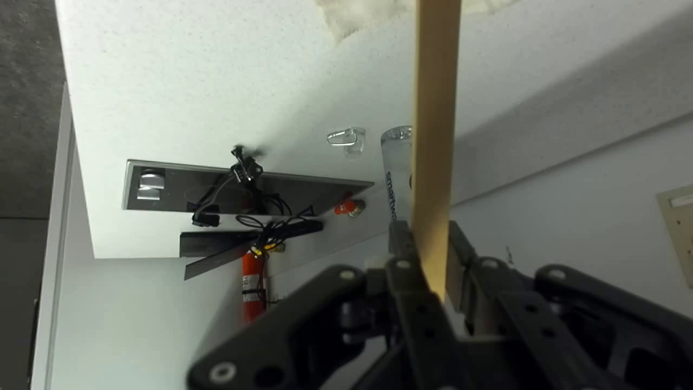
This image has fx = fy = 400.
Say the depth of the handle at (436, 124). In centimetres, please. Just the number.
14.0
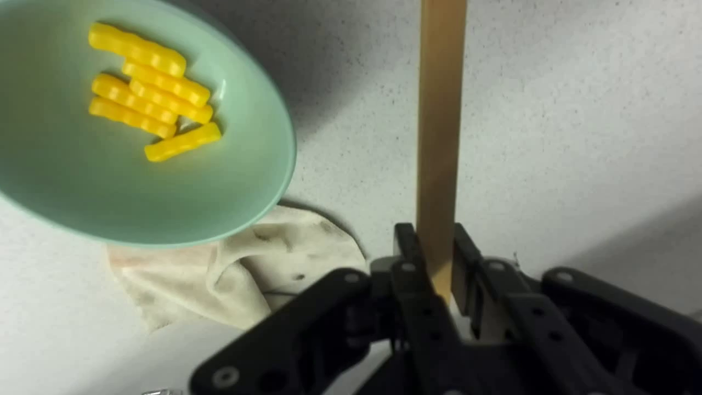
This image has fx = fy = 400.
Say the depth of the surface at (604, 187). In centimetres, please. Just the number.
45.2
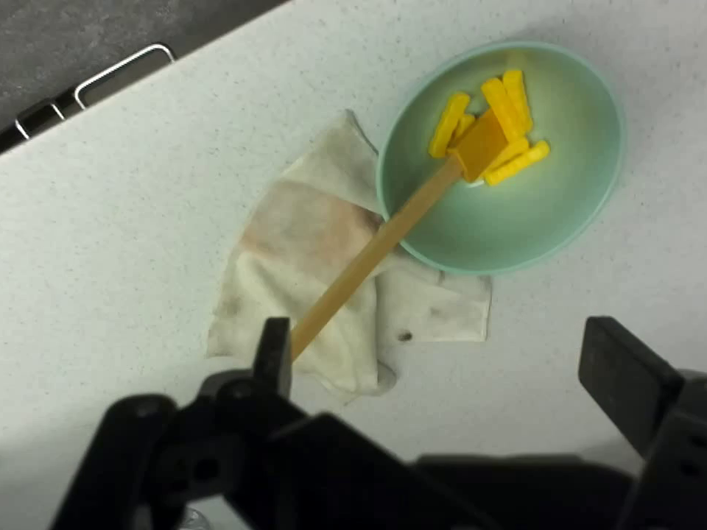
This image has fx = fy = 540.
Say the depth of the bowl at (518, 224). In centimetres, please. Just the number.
46.0
